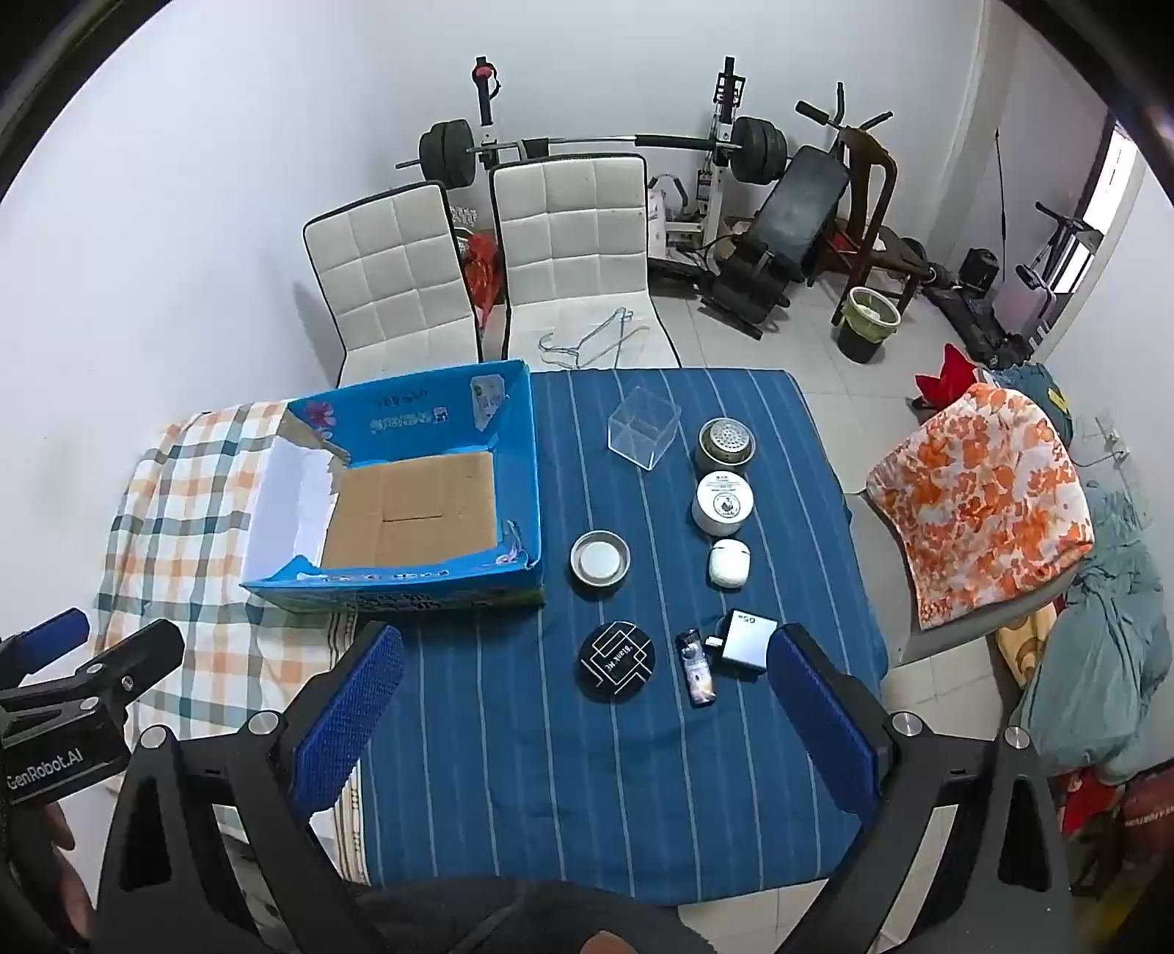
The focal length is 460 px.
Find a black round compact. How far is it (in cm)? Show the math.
Location: (617, 661)
Edges: (578, 659), (654, 659)
Size in pixels = 654 - 578 = 76 px
True size ~ 8.1 cm
Distance from the camera = focal length * true size / size in pixels = 460 * 8.1 / 76 = 49.0 cm
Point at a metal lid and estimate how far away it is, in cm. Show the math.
Location: (600, 558)
Edges: (570, 559), (630, 559)
Size in pixels = 630 - 570 = 60 px
True size ~ 7.1 cm
Distance from the camera = focal length * true size / size in pixels = 460 * 7.1 / 60 = 54.4 cm
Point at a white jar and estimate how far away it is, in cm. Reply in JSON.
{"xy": [723, 503], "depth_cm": 53.7}
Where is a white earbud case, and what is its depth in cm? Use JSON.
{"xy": [728, 563], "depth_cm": 51.9}
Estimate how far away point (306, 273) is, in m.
1.15
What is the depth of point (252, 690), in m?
0.47
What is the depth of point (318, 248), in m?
0.95
